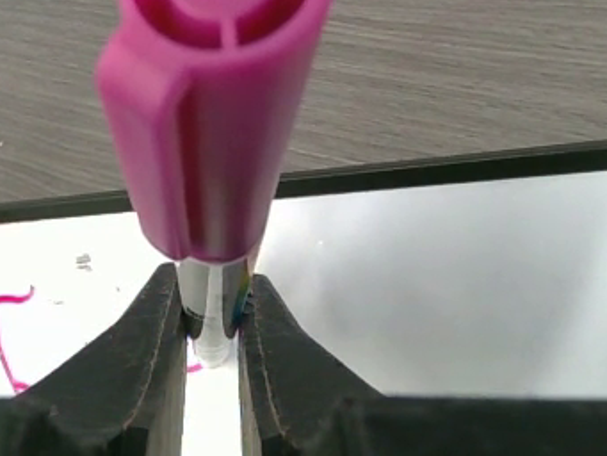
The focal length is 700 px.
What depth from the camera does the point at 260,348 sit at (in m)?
0.100

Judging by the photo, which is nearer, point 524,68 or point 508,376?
point 508,376

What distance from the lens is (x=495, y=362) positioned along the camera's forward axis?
0.169 metres

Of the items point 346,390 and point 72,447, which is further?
point 346,390

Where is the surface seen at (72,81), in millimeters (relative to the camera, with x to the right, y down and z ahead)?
(-146, -93, 424)

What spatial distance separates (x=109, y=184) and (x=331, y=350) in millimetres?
242

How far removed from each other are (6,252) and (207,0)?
18.6 centimetres

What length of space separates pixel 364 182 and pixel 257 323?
0.058 metres

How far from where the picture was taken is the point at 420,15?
34.5cm

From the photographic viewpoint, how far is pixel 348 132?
340 mm

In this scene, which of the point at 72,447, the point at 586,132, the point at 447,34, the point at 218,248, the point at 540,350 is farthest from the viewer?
the point at 447,34

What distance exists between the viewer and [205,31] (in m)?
0.053

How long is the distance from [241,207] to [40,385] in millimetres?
35

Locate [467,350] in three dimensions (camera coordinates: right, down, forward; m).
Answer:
(0.038, 0.029, 0.170)

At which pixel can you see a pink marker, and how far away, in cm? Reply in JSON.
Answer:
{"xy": [219, 45], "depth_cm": 5.3}

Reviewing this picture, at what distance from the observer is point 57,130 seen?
1.363 feet

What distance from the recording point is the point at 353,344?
181mm

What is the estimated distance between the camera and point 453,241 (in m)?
0.161
